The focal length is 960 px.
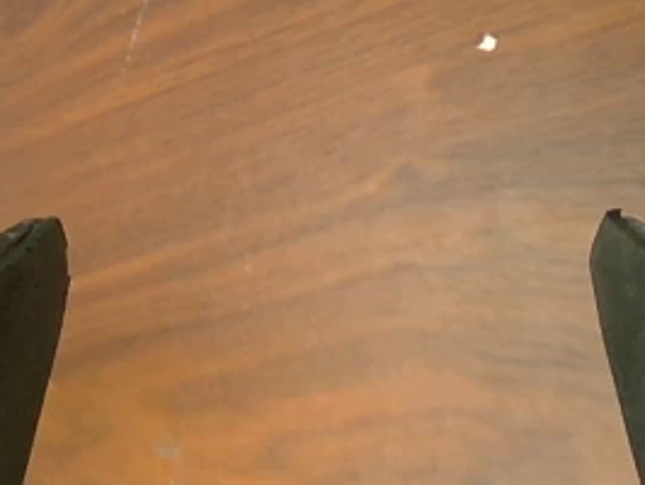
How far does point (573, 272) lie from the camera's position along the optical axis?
23.7 centimetres

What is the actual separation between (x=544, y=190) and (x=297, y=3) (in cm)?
11.2

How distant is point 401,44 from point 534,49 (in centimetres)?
4.5

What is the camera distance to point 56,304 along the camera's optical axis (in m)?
0.150

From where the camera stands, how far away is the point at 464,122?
262 mm

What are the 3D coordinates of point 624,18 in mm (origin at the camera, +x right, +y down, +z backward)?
(75, -56, -232)

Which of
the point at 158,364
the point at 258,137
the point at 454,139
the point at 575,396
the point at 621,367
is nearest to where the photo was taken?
the point at 621,367

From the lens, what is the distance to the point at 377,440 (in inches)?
10.80

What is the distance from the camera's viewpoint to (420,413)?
0.870ft

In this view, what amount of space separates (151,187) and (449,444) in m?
0.151

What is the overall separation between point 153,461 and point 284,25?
0.154 metres

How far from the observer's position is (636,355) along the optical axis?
5.15 inches

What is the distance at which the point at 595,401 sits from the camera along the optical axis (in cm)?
23.2

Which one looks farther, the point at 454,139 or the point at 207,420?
the point at 207,420

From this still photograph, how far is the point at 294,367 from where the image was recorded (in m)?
0.296

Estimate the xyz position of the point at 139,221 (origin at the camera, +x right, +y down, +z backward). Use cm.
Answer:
(-6.7, -0.8, -35.2)

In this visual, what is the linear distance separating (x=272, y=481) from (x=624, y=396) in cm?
17.8

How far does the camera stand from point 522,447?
0.801ft

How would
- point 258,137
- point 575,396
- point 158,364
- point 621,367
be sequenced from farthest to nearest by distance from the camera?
point 158,364 → point 258,137 → point 575,396 → point 621,367

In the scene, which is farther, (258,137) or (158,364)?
(158,364)

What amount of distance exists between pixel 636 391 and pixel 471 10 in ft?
0.510

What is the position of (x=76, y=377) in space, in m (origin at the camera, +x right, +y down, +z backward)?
(-0.093, 0.050, -0.370)
